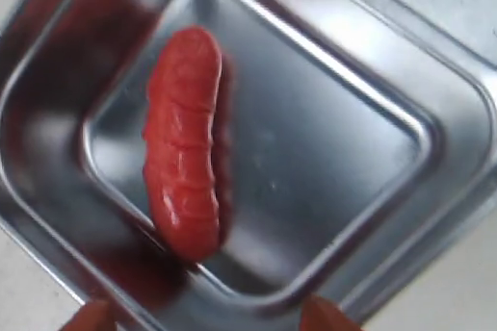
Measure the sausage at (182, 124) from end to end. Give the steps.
Physical size ~ 8.7 cm
Edges: (180, 256), (184, 29)
Size in the image = sqrt((184 - 180)**2 + (256 - 29)**2) = 227 px
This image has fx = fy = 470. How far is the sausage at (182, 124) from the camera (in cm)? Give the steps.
Distance = focal length * physical size / size in the image = 470 * 8.7 / 227 = 18.0 cm
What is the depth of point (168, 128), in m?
0.174
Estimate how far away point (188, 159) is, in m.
0.175
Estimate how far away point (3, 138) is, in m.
0.170
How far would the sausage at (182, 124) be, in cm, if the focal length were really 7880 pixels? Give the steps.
Distance = focal length * physical size / size in the image = 7880 * 8.7 / 227 = 302.0 cm
